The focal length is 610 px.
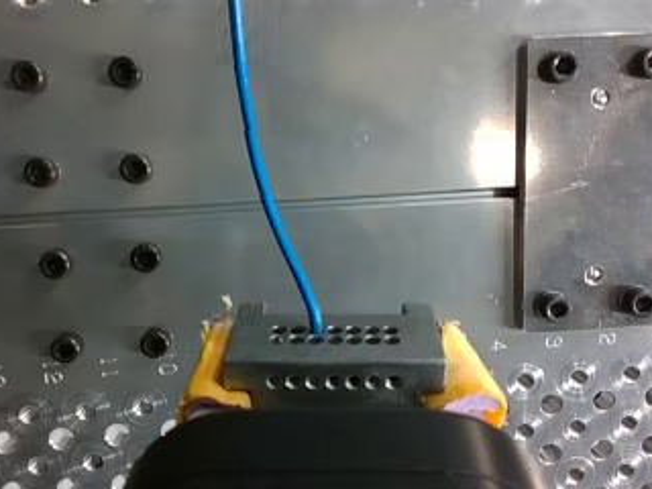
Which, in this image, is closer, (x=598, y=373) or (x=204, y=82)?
(x=204, y=82)

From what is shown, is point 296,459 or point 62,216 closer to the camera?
point 296,459

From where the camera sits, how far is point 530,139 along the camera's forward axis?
0.207m

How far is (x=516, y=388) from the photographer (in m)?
0.227

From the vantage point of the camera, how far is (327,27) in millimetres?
201

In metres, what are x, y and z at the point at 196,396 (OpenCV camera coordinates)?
(-0.023, 0.027, 0.110)

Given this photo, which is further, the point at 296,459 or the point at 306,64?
the point at 306,64

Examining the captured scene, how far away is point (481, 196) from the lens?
0.214 meters

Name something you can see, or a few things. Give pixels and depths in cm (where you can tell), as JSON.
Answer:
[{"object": "black plate", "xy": [595, 184], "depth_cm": 21.0}, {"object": "grey connector", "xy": [335, 353], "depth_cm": 11.1}, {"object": "blue cable", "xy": [263, 184]}]

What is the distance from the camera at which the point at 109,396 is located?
8.63 inches

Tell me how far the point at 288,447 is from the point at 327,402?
0.035 m

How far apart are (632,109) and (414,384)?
14.7 cm

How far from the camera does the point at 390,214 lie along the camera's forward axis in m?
0.213

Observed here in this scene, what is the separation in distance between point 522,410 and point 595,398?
28 millimetres

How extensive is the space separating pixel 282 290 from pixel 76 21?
0.357ft

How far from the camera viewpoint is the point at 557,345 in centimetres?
22.5

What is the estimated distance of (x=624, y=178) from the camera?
0.210 metres

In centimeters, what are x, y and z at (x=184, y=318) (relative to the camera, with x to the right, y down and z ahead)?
(-5.0, 2.6, 21.5)
